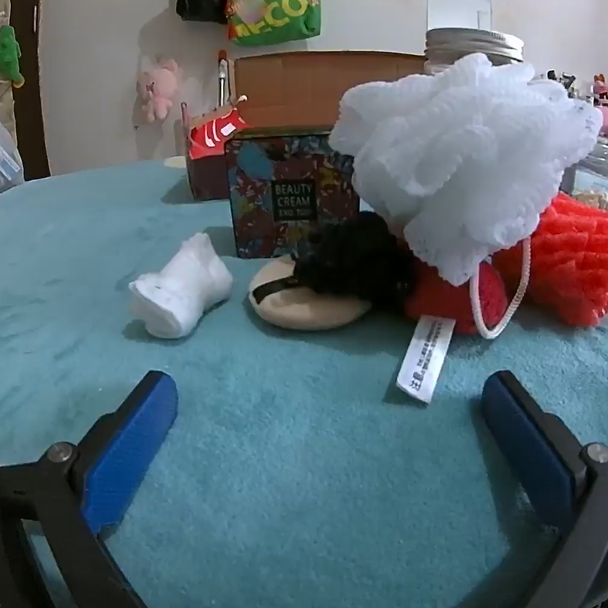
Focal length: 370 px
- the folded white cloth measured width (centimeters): 2.5
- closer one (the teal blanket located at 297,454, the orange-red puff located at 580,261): teal blanket
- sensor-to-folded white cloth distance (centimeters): 13.5
